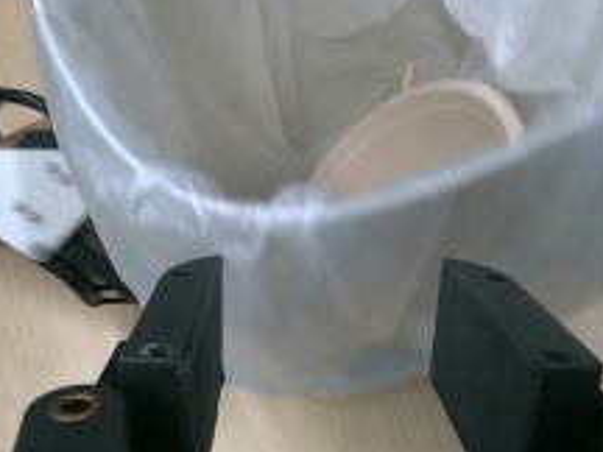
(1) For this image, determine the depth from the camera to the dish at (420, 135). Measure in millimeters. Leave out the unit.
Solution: 337
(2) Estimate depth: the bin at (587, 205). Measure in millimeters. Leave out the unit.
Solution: 150
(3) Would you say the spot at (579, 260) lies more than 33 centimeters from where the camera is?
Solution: No.
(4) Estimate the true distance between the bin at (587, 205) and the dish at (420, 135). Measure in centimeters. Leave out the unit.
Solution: 19.2
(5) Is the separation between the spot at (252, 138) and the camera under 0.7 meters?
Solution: Yes.
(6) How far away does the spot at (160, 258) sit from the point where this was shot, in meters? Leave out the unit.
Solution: 0.147
